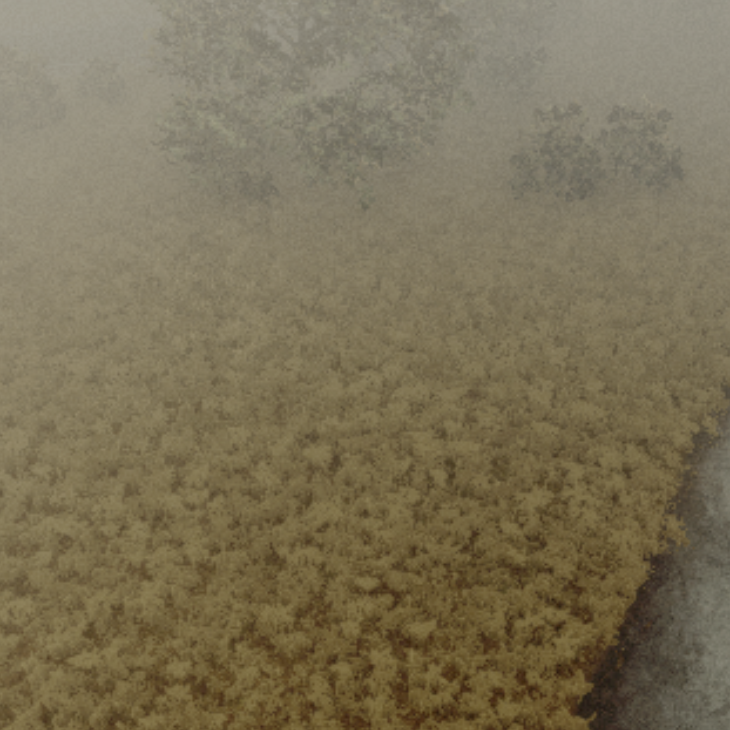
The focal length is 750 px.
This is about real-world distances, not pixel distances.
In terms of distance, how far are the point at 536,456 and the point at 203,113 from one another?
16008mm

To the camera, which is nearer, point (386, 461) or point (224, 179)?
point (386, 461)

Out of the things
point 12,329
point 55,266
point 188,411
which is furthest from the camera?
point 55,266

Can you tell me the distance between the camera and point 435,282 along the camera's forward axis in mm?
24394

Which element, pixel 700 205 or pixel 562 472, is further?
pixel 700 205

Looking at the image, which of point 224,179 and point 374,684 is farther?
point 224,179

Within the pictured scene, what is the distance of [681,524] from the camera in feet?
51.7

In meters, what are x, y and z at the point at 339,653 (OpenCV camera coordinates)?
(-0.44, 5.36, 13.63)

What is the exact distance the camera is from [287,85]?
28.3 m

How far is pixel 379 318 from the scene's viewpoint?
22.5 m

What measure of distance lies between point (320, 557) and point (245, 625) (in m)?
1.89

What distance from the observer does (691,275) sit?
24.9 m

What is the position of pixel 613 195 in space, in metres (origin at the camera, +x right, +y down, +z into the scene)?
(10.18, -6.77, 30.09)

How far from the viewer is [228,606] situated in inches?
572

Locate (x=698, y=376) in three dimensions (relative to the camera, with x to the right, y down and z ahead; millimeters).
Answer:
(9333, 364, 20129)

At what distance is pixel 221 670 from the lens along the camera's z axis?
1347 centimetres

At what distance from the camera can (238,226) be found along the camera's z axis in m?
27.2

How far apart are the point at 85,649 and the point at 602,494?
1102cm

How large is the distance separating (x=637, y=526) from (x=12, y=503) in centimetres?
1324

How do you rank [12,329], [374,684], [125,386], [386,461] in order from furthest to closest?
[12,329] → [125,386] → [386,461] → [374,684]

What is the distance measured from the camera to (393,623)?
46.1ft
